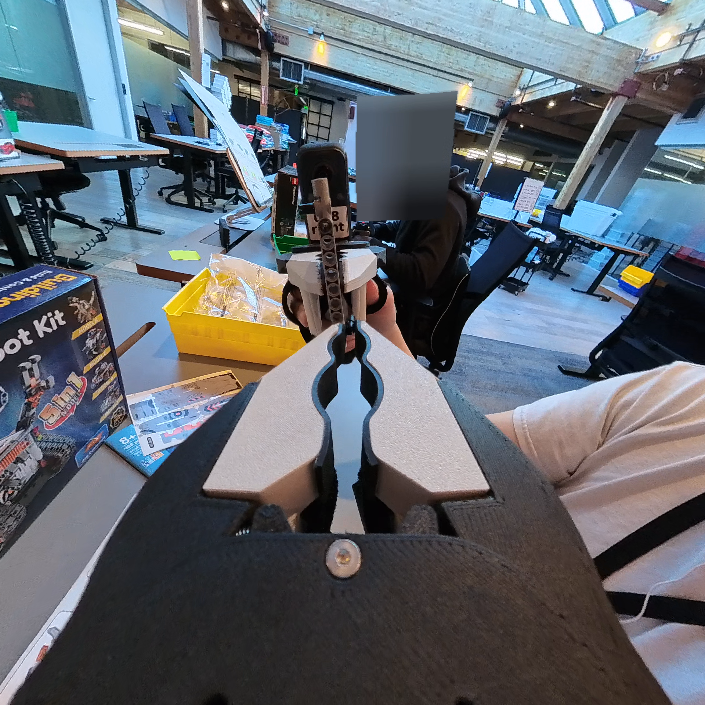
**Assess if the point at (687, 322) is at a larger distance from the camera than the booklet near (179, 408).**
yes

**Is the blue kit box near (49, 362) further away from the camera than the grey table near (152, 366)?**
no

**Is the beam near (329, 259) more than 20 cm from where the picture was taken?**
no

